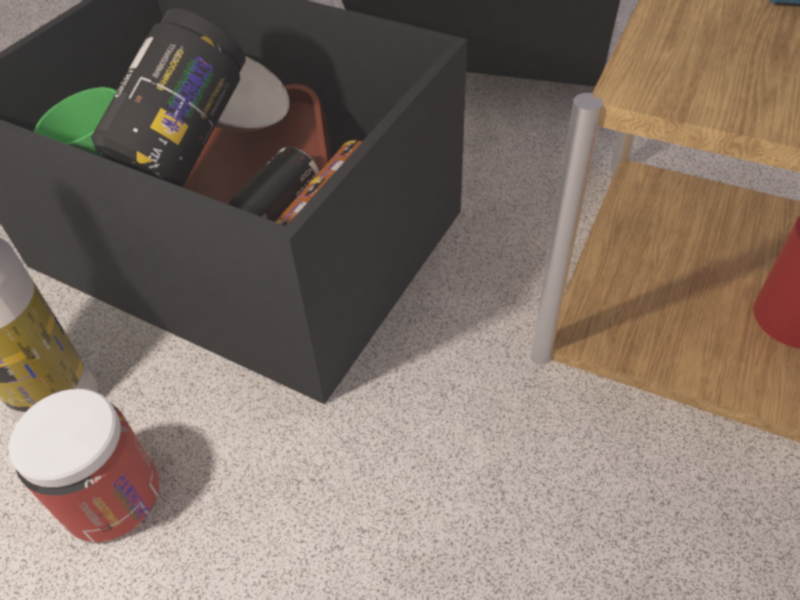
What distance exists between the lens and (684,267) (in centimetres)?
76.2

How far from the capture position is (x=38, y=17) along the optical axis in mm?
1196

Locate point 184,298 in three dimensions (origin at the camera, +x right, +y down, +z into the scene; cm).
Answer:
(-20.1, -0.1, 67.7)

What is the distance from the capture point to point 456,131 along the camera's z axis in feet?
2.459

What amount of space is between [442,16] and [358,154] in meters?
0.420

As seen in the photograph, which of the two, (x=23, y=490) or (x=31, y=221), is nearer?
(x=23, y=490)

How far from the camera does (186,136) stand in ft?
2.050

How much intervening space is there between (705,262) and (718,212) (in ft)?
0.274

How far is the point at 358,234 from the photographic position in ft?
2.046

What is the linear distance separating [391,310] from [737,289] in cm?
35.4

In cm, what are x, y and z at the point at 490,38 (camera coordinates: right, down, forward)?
(11.8, -34.0, 94.4)

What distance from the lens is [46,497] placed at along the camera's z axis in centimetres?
54.2

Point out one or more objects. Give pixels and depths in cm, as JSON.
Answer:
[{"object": "jar", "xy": [171, 97], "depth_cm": 61.2}]

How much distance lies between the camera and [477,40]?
0.955m

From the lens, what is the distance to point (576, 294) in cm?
74.3

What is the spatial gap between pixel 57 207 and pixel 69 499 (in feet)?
0.912

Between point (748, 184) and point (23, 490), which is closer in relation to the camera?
point (23, 490)

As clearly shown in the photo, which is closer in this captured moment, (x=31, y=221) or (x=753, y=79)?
(x=753, y=79)
